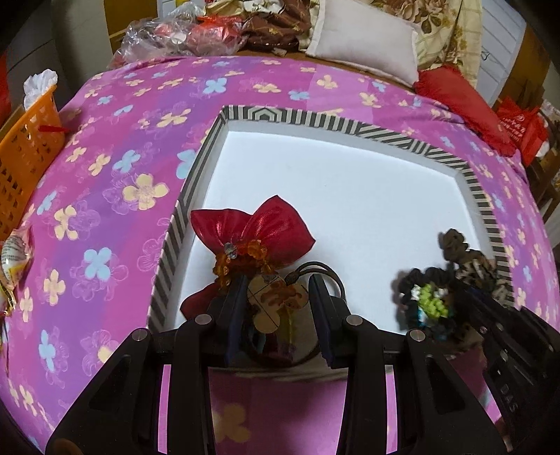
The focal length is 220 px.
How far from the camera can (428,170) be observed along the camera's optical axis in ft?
0.749

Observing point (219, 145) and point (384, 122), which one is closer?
point (219, 145)

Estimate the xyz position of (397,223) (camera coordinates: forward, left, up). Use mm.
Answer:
(184, -116, 5)

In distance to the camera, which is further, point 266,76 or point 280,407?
point 266,76

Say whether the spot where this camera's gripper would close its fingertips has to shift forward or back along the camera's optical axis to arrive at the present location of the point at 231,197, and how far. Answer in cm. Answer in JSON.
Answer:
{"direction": "forward", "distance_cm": 5.1}

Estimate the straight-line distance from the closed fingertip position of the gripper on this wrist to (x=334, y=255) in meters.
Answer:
0.058

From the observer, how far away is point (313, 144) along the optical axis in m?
0.222

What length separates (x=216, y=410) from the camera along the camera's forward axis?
0.338ft

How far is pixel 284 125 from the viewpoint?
21.3cm

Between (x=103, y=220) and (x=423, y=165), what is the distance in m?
0.378

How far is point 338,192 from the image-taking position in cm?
19.3

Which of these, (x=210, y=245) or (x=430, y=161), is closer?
(x=210, y=245)

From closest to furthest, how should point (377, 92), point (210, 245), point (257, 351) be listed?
point (257, 351) < point (210, 245) < point (377, 92)

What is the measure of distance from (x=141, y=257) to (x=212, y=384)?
114mm

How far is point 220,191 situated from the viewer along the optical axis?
184 millimetres

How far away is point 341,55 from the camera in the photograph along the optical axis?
49.8cm

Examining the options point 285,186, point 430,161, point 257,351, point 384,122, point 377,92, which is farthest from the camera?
point 377,92

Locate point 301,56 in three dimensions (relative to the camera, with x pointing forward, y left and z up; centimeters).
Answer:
(52.2, -7.8, 54.8)

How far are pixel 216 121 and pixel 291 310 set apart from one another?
17.5cm

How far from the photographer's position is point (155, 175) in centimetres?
19.1

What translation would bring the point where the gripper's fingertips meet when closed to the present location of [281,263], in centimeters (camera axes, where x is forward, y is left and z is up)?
(1.0, -0.4, 1.2)

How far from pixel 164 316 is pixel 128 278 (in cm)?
5.9

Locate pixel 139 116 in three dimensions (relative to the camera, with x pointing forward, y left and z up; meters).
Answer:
(0.251, 0.214, 0.176)

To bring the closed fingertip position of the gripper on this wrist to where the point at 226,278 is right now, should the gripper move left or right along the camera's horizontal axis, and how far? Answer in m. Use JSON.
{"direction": "left", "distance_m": 0.029}

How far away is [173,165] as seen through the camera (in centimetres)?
20.0

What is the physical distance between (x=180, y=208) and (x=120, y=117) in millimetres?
281

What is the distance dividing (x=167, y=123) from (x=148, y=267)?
20.0 cm
